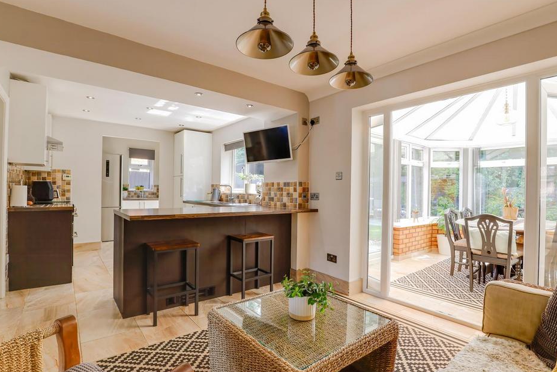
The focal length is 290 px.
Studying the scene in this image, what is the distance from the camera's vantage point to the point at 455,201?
4.99m

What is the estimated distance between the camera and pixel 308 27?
7.77 feet

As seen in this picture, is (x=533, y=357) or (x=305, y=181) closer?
(x=533, y=357)

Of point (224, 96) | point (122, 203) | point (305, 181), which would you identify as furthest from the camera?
point (122, 203)

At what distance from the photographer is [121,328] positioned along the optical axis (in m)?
2.53

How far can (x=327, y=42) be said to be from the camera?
8.57 feet

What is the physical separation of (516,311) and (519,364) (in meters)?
0.32

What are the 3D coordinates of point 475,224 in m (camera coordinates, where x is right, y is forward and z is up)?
(2.37, 3.50, -0.46)

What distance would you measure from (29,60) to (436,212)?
18.7ft

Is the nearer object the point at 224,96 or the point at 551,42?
the point at 551,42

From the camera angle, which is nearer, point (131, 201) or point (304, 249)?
point (304, 249)

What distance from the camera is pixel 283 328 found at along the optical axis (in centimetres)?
160

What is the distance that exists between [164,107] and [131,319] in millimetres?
3466

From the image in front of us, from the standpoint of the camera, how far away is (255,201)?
5.06 meters

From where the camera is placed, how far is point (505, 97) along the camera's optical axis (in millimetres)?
3426

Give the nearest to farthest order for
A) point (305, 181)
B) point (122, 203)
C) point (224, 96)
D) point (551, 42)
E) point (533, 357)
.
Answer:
1. point (533, 357)
2. point (551, 42)
3. point (224, 96)
4. point (305, 181)
5. point (122, 203)

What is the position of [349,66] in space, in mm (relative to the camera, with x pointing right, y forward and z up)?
(442, 1817, 739)

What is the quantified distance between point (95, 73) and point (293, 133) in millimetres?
2266

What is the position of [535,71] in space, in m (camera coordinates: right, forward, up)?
(2.02, 2.29, 0.90)

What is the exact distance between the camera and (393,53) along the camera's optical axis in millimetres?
2788

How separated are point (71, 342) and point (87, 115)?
554cm

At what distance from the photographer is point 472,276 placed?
11.2ft

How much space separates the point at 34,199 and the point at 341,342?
490cm
